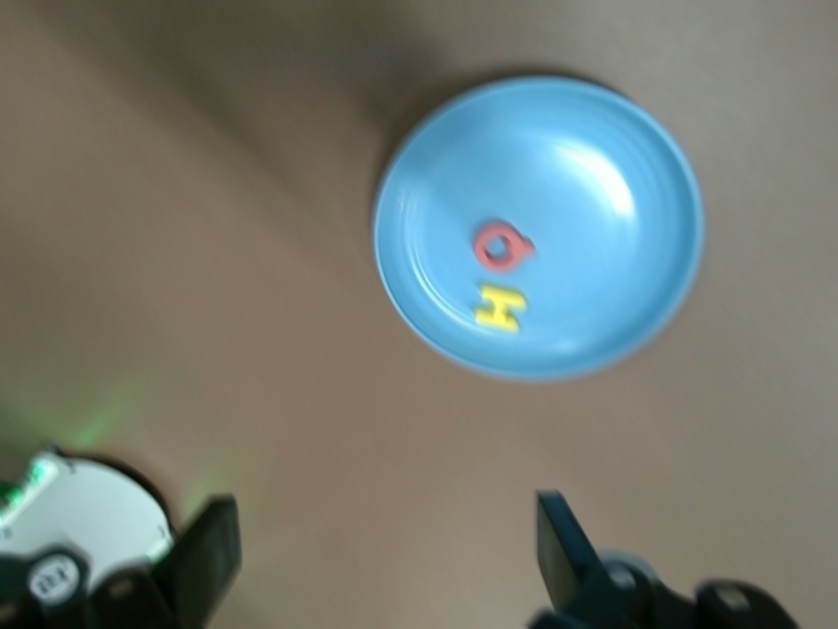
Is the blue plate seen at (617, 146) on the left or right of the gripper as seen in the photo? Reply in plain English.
Aligning the TCP with the blue plate seen at (617, 146) requires a shift to the right.
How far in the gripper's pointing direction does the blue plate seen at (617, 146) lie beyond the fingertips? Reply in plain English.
Along the gripper's pointing direction, the blue plate seen at (617, 146) lies ahead of the fingertips by 13.8 centimeters.
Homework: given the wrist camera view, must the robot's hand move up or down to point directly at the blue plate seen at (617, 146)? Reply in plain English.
For pointing at the blue plate seen at (617, 146), the required shift in the wrist image is up.
